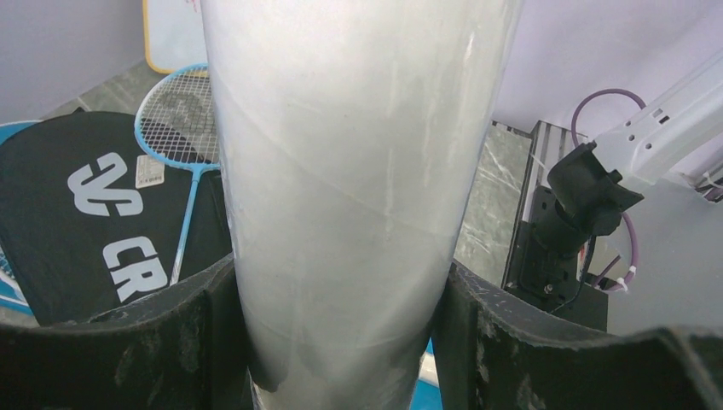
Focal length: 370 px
**Question:** how far away is the point at (474,370) from the camera in this shot
a: 0.175 m b: 0.083 m
**Answer:** b

**Question:** Let me check the distance from the point at (474,370) to the point at (251,261).
a: 0.013 m b: 0.057 m c: 0.027 m
**Answer:** b

**Question:** 0.14 m — is the point at (251,261) closer than that to the camera?
a: Yes b: No
**Answer:** a

**Question:** Quick one: the point at (568,180) or the point at (398,272), which is farther out from the camera?
a: the point at (568,180) b: the point at (398,272)
**Answer:** a

**Question:** how far is it the point at (568,180) to the point at (390,367)
a: 1.608 m b: 0.802 m c: 3.227 m d: 0.399 m
**Answer:** d

**Question:** i need the depth for the point at (120,151)
a: 2.025 m b: 0.997 m c: 0.491 m
**Answer:** c

**Question:** Which one's nearer, the point at (390,367) or the point at (300,157)?
a: the point at (390,367) b: the point at (300,157)
**Answer:** b

**Question:** Distance from the point at (398,272) to the point at (120,151)?
a: 0.345 m b: 0.536 m c: 1.296 m d: 0.833 m
**Answer:** b

